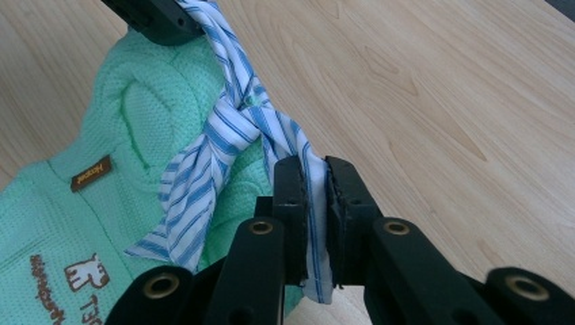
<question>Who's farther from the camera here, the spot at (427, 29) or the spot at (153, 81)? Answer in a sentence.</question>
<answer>In this photo, of the spot at (427, 29) and the spot at (153, 81), the more distant one is the spot at (427, 29).</answer>
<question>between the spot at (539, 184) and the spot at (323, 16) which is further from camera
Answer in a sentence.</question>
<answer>Between the spot at (539, 184) and the spot at (323, 16), the one lying at greater depth is the spot at (323, 16).</answer>
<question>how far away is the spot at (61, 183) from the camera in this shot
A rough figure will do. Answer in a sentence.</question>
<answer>The spot at (61, 183) is at a depth of 17 cm.</answer>
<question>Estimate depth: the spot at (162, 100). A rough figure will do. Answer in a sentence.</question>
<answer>The range from the camera to the spot at (162, 100) is 12 cm.</answer>
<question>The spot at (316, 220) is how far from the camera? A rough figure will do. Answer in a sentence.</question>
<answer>In this image, the depth of the spot at (316, 220) is roughly 9 cm.</answer>
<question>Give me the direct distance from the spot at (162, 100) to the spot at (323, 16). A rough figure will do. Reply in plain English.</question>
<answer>Straight-line distance, the spot at (162, 100) to the spot at (323, 16): 19 cm.</answer>
